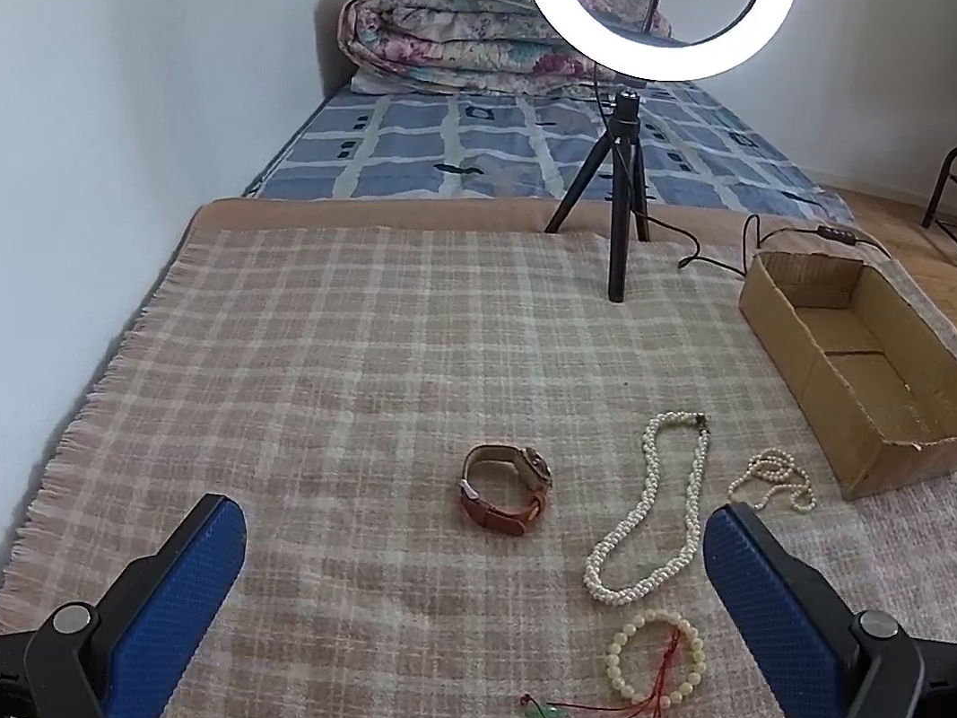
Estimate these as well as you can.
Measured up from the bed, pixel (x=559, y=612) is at 0.00 meters.
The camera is 0.30 meters above the bed.
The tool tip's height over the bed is 0.19 meters.
